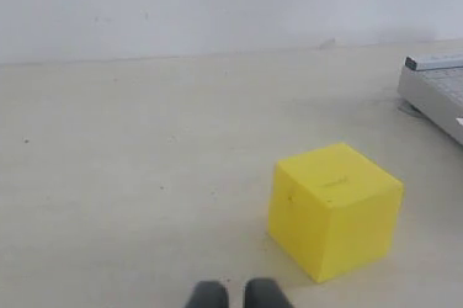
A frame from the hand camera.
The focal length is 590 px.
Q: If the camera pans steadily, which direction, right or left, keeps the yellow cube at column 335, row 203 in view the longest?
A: right
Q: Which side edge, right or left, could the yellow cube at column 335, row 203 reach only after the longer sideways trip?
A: left
